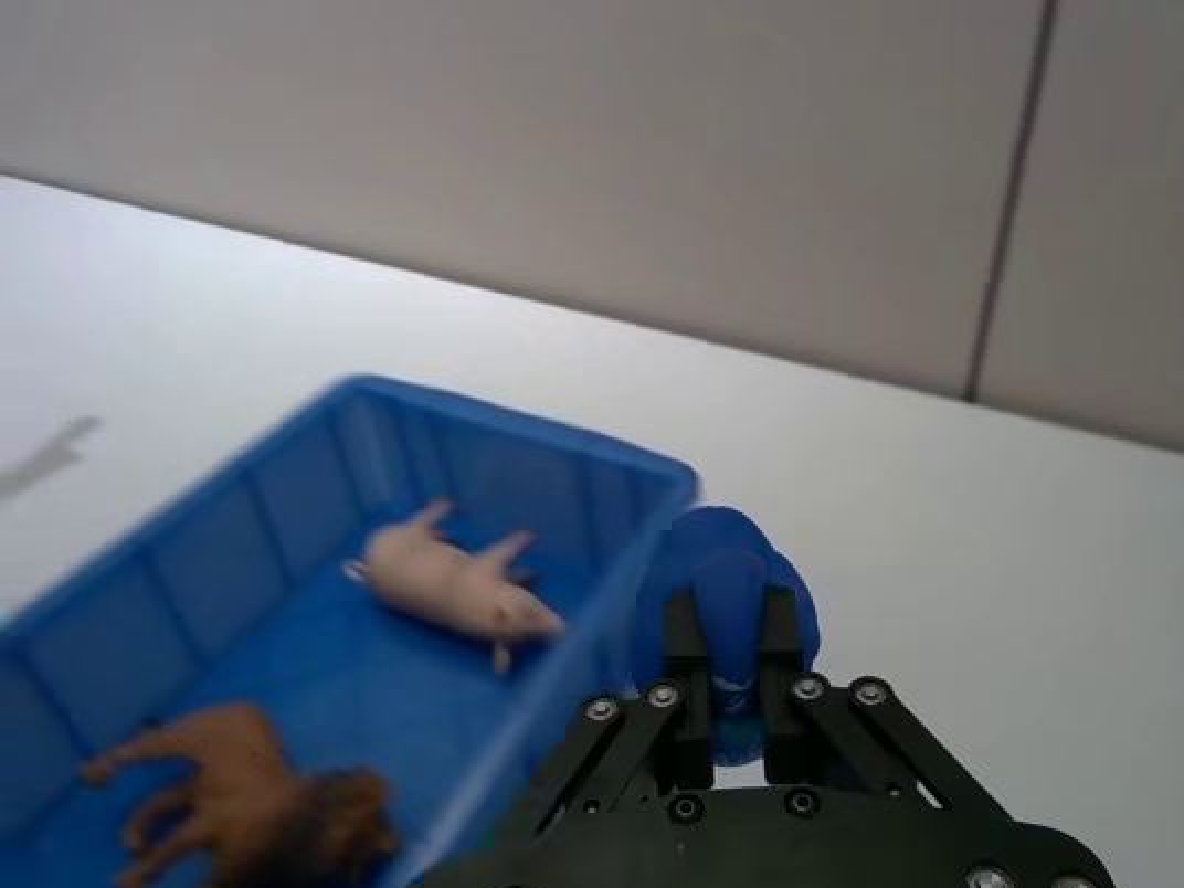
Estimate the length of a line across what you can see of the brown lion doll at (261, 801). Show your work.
Physical span: about 8.8 cm
Endpoints: (124, 834), (375, 774)
Span in the image = sqrt((375 - 124)^2 + (834 - 774)^2) = 258 px
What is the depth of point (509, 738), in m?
0.248
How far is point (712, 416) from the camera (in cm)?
49.0
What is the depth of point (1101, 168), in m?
0.413
